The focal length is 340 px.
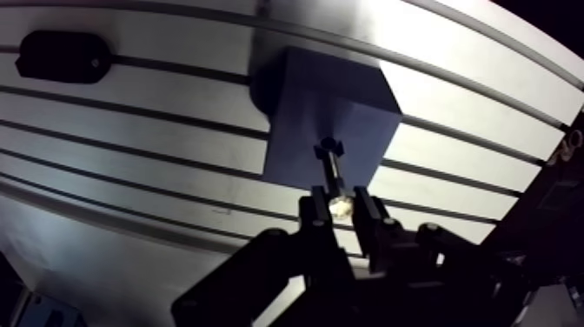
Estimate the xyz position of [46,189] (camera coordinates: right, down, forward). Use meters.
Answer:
(-0.314, 0.030, 0.369)

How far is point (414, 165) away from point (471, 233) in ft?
0.511

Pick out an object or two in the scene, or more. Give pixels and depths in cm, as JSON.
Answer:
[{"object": "slotted aluminium table", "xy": [130, 122], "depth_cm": 29.2}]

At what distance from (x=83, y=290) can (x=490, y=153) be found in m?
0.689

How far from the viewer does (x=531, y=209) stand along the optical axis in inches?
66.03

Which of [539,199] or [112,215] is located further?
[539,199]

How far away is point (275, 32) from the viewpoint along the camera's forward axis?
232 millimetres

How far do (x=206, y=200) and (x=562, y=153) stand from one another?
5.870 feet

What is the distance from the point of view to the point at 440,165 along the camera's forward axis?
0.301m

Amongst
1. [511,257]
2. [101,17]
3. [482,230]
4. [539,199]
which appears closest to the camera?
[101,17]

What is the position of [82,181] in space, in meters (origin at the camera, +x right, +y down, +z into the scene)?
(-0.237, 0.017, 0.351)

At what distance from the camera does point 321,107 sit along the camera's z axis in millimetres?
193

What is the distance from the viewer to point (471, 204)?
1.096 feet

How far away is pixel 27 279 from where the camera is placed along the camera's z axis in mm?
557

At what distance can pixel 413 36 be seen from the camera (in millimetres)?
223

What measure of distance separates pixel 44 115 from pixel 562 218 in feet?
8.984

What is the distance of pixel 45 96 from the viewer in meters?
0.278

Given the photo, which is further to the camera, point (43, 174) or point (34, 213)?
point (34, 213)
